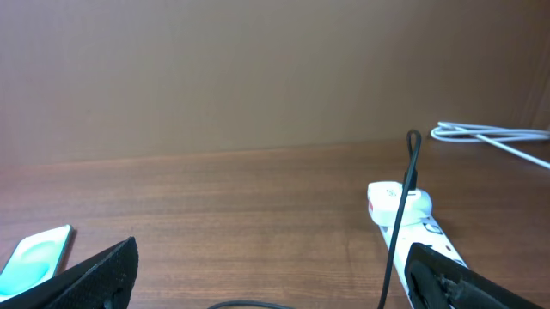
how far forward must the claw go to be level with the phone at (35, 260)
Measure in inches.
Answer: Approximately 7.9 in.
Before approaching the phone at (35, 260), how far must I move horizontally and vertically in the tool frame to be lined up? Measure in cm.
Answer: You'd move 31.6 cm left and 21.0 cm down.
